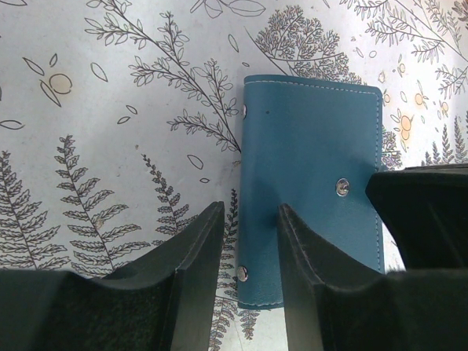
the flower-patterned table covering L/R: left
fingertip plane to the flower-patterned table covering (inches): 1.1
